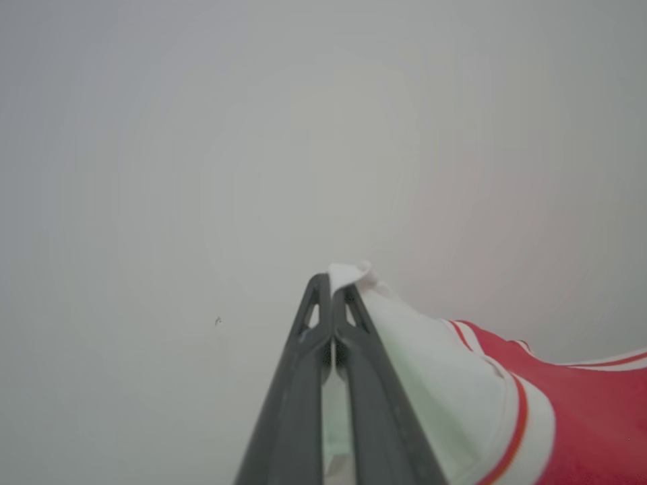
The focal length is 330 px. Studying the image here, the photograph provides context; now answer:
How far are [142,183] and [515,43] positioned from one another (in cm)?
44.8

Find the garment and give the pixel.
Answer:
[637, 418]

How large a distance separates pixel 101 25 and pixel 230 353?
367 millimetres

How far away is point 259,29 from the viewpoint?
1.141ft

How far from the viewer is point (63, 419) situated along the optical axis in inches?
13.81

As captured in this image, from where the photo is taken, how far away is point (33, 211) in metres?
0.327

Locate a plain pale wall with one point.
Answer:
(172,135)

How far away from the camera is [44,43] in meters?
0.319

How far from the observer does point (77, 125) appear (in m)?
0.332

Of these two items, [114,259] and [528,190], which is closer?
[114,259]

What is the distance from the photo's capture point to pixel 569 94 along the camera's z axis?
1.222 feet

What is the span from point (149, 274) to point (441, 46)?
1.347ft

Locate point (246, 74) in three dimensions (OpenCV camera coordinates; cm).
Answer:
(-8.2, -18.1, 34.9)

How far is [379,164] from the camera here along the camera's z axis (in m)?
0.370

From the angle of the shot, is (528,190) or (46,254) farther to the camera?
(528,190)

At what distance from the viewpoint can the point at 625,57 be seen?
37.1 centimetres

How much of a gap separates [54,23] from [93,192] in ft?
0.575

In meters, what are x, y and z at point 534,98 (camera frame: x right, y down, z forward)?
(0.251, -0.171, 0.373)
